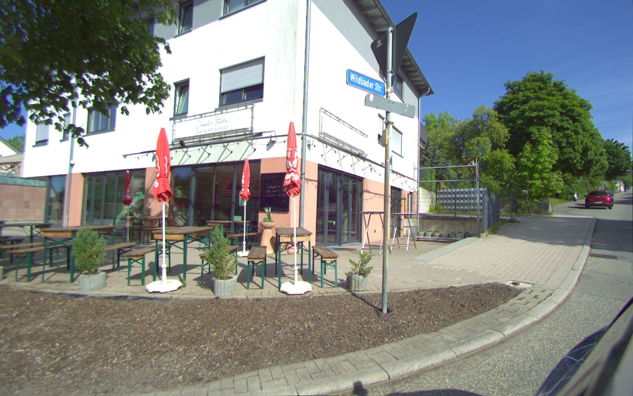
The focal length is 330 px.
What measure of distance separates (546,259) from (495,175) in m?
20.1

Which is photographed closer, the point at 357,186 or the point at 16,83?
the point at 16,83

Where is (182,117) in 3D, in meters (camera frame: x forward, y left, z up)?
(11.07, 4.39, 2.50)

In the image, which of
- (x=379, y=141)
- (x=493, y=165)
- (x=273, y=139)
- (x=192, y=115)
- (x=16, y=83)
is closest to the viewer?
(x=16, y=83)

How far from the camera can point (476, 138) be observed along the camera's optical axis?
24.1m

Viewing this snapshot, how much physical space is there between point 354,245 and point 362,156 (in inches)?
125

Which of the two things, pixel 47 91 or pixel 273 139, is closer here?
pixel 47 91

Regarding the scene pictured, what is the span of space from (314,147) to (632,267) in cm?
743

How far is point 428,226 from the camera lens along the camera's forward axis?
54.4ft

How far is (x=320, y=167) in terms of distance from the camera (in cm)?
1005

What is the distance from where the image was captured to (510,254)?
7497 millimetres

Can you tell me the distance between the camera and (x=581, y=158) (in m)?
25.2

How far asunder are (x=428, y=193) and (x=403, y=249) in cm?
1324

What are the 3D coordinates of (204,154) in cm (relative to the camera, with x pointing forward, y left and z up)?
(1042, 343, 121)

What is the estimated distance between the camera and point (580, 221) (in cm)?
1496

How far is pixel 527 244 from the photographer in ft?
29.8

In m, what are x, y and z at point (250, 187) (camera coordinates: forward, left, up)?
(7.92, 1.51, 0.15)

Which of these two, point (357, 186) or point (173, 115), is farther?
point (357, 186)

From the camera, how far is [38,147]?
684 inches

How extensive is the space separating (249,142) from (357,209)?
5303 mm

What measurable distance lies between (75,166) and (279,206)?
1201cm

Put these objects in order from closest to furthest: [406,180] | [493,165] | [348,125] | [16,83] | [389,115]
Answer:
[389,115] < [16,83] < [348,125] < [406,180] < [493,165]

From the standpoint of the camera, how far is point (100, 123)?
14.8 metres
